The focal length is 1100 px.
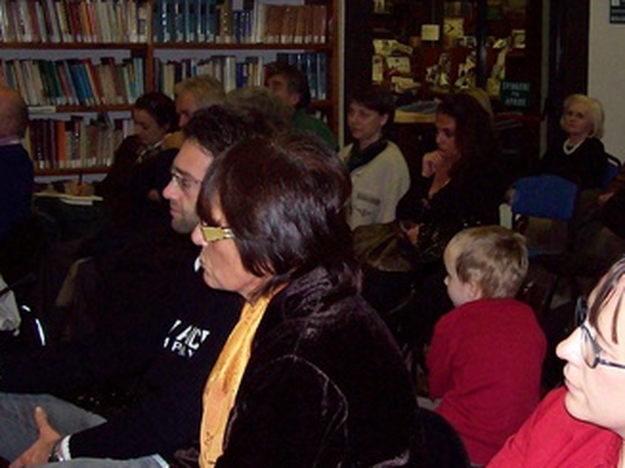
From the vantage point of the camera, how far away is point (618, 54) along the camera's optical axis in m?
8.59

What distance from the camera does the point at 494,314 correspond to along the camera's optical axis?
317 cm

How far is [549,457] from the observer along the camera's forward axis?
5.57 ft

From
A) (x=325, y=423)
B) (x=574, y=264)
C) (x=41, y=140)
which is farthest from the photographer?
(x=41, y=140)

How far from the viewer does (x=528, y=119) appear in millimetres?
8656

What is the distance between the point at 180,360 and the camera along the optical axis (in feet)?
8.02

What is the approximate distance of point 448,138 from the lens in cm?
520

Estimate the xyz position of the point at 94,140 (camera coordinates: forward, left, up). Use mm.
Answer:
(6724, 1299, 565)

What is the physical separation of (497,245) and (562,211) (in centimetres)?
229

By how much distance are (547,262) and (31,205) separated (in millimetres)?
2447

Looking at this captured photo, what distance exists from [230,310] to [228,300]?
25 mm

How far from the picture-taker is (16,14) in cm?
645

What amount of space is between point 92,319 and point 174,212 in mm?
2123

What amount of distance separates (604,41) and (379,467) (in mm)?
7305

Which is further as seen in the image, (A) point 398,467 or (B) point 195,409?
(B) point 195,409

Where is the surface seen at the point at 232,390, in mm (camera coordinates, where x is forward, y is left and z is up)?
(2057, 145, -286)

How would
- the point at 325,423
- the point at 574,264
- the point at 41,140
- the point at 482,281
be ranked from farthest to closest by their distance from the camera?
the point at 41,140, the point at 574,264, the point at 482,281, the point at 325,423

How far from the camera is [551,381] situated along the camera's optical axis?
4.02 m

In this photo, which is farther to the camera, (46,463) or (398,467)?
(46,463)

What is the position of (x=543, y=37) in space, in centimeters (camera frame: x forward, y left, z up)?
(860, -184, 157)

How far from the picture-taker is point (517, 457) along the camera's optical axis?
1761mm

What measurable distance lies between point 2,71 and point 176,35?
1.03 meters

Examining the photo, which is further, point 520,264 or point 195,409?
point 520,264
